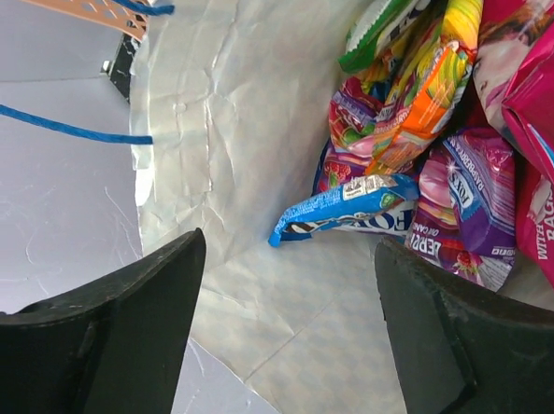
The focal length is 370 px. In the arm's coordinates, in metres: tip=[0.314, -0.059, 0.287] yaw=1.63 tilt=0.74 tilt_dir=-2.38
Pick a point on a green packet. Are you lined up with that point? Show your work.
Green packet: at (404, 1)
Where the gripper would land if lowered straight down: (391, 163)
Offset right in the image ≈ 0.007 m
Offset up in the image ≈ 0.103 m
Image right, in the arm's axes = (cos(yaw), sin(yaw)) = (cos(1.63), sin(1.63)) = (-0.059, 0.998)
Image up, in the arm's axes = (-sin(yaw), cos(yaw)) = (-0.998, -0.059)
Move = offset right × image right + offset up × image up = 0.007 × (-0.059, 0.998) + 0.103 × (-0.998, -0.059) = (-0.103, 0.001) m
New position = tip + move = (0.314, -0.059) + (-0.103, 0.001) = (0.211, -0.058) m
Length of the move = √((-0.103)² + 0.001²) = 0.103 m
Lined up (within 0.02 m)? 0.103 ≥ 0.02, so no
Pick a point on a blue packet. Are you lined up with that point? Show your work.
Blue packet: at (364, 199)
Where the gripper would land if lowered straight down: (391, 163)
Offset right in the image ≈ -0.009 m
Offset up in the image ≈ -0.020 m
Image right, in the arm's axes = (cos(yaw), sin(yaw)) = (cos(1.63), sin(1.63)) = (-0.059, 0.998)
Image up, in the arm's axes = (-sin(yaw), cos(yaw)) = (-0.998, -0.059)
Move = offset right × image right + offset up × image up = -0.009 × (-0.059, 0.998) + (-0.020) × (-0.998, -0.059) = (0.020, -0.008) m
New position = tip + move = (0.314, -0.059) + (0.020, -0.008) = (0.334, -0.067) m
Length of the move = √(0.020² + (-0.008)²) = 0.022 m
Lined up (within 0.02 m)? 0.022 ≥ 0.02, so no
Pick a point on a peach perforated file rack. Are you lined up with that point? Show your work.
Peach perforated file rack: at (81, 3)
Where the gripper would land if lowered straight down: (391, 163)
Offset right in the image ≈ -0.358 m
Offset up in the image ≈ 0.134 m
Image right, in the arm's axes = (cos(yaw), sin(yaw)) = (cos(1.63), sin(1.63)) = (-0.059, 0.998)
Image up, in the arm's axes = (-sin(yaw), cos(yaw)) = (-0.998, -0.059)
Move = offset right × image right + offset up × image up = -0.358 × (-0.059, 0.998) + 0.134 × (-0.998, -0.059) = (-0.113, -0.365) m
New position = tip + move = (0.314, -0.059) + (-0.113, -0.365) = (0.201, -0.424) m
Length of the move = √((-0.113)² + (-0.365)²) = 0.382 m
Lined up (within 0.02 m)? 0.382 ≥ 0.02, so no
